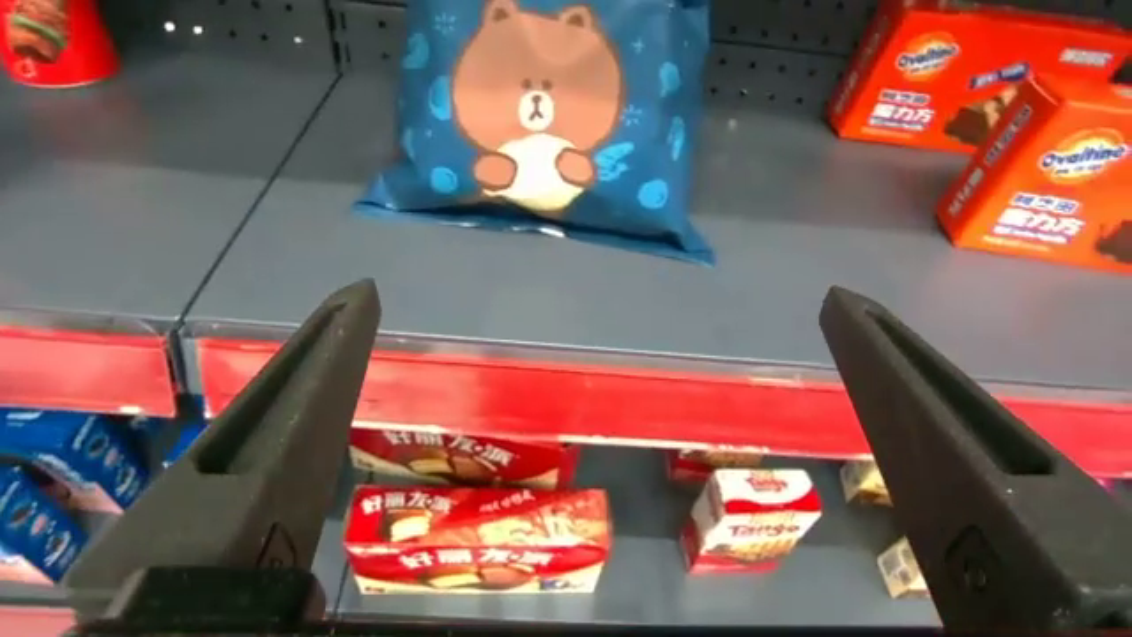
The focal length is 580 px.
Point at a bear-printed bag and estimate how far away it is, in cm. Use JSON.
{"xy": [549, 99], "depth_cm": 26.1}
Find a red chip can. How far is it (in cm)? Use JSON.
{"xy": [61, 53], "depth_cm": 38.2}
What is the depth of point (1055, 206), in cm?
33.4
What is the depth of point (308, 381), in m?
0.090
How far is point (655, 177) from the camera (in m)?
0.280
